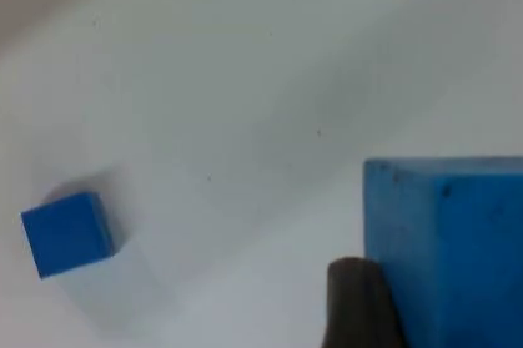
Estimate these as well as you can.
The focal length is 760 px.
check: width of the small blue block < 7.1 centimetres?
Yes.
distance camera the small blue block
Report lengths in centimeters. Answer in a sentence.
The small blue block sits about 31.1 centimetres away.
